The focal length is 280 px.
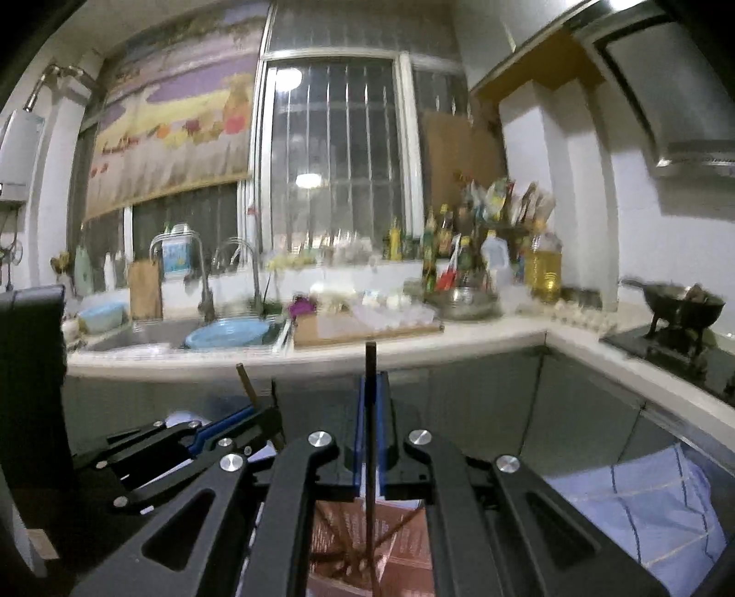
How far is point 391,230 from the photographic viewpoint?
115.8cm

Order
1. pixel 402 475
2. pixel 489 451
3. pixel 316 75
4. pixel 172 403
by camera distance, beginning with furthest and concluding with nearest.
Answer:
1. pixel 316 75
2. pixel 489 451
3. pixel 172 403
4. pixel 402 475

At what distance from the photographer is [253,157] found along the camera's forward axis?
3.355 feet

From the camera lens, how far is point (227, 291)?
41.32 inches

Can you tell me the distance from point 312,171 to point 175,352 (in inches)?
40.07

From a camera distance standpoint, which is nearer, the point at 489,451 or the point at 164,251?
the point at 489,451

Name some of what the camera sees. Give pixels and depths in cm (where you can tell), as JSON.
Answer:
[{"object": "dark chopstick", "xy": [370, 363]}, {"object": "pink basket", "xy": [407, 537], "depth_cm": 21.0}]

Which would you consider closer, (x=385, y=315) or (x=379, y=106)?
(x=385, y=315)

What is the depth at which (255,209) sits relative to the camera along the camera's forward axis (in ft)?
3.476

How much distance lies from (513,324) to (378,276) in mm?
569

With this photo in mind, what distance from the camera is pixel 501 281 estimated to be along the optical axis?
3.100 feet

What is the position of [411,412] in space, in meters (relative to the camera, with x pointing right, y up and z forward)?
(0.014, -0.034, 0.092)

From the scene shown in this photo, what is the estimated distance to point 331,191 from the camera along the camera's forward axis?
126.3 cm

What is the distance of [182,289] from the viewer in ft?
3.284

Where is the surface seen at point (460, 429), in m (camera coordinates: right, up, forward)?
(0.258, -0.329, 0.729)

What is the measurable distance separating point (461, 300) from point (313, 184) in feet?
2.899

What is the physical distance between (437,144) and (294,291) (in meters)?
0.943

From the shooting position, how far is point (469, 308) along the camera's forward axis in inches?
32.89
